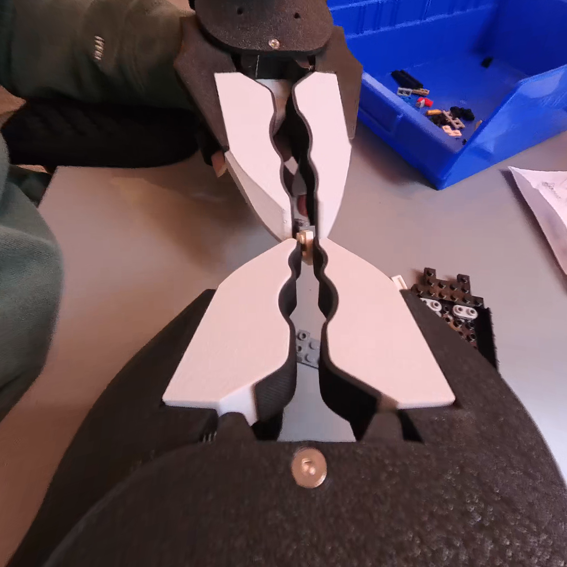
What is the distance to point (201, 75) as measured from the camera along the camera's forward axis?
0.140 m

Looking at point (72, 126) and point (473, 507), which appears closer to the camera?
point (473, 507)

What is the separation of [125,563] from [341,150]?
159mm

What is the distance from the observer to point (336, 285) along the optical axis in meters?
0.096

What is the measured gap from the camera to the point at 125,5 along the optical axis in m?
0.222

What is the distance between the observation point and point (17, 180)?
267 mm

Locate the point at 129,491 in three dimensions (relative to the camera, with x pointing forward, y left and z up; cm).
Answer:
(5.2, 2.4, -3.2)

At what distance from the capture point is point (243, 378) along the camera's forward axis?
71 millimetres

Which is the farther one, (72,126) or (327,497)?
(72,126)

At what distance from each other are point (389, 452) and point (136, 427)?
0.161ft

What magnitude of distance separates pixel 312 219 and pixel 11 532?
20.0cm

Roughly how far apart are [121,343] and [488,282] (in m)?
0.255

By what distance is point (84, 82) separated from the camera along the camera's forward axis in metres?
0.258

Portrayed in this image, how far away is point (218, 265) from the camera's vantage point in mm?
221

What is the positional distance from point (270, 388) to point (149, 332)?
0.150m

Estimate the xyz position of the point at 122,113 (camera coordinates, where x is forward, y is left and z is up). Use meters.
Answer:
(0.276, 0.147, 0.159)

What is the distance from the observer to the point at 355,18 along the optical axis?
0.277 metres

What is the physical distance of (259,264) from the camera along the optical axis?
0.356 ft

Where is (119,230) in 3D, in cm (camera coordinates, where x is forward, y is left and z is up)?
(23.8, 12.4, 4.3)
